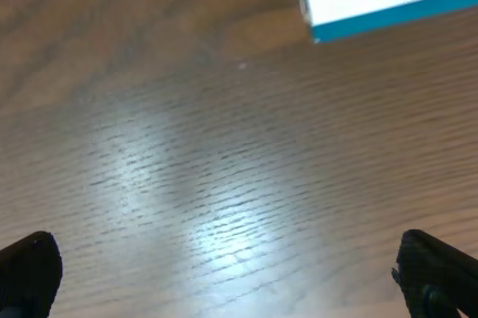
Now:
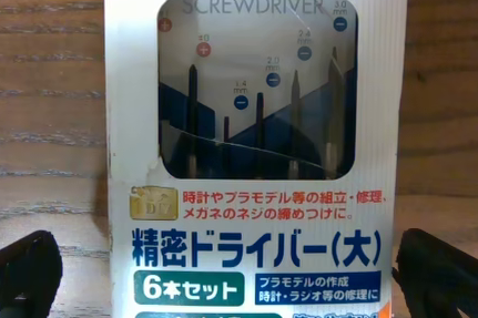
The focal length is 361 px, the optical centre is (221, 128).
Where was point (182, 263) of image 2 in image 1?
out of view
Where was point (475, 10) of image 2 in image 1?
out of view
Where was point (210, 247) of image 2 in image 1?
out of view
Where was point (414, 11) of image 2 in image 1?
out of view
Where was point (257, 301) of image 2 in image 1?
out of view
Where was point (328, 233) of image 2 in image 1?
out of view
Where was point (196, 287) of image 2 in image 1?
out of view
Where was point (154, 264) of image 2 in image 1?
out of view
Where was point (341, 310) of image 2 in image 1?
out of view
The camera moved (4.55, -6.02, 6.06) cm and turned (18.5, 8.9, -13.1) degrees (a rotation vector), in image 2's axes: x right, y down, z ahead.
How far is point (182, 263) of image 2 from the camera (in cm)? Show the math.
Same point in image 1: out of view, so can't triangulate
Depth ≈ 9.1 cm
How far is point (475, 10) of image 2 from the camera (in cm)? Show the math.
Same point in image 1: out of view, so can't triangulate
Depth ≈ 11.1 cm
